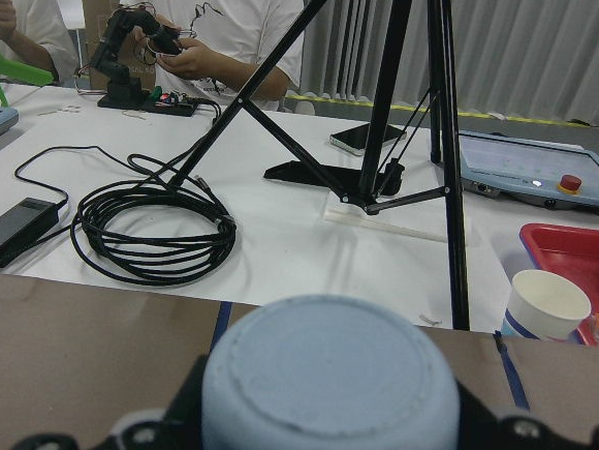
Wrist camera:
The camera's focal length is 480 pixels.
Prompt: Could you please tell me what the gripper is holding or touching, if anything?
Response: Can't tell; no gripper fingers are clearly visible.

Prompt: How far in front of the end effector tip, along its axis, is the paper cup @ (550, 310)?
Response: About 29 centimeters.

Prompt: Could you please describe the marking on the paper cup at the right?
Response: The white paper cup has a blue band near its bottom.

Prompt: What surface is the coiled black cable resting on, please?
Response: The coiled cable is resting on a white tabletop.

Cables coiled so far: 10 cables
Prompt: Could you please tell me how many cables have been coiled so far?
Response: So far, 10 cables have been coiled.

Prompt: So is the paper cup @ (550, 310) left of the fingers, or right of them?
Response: Right, no doubt.

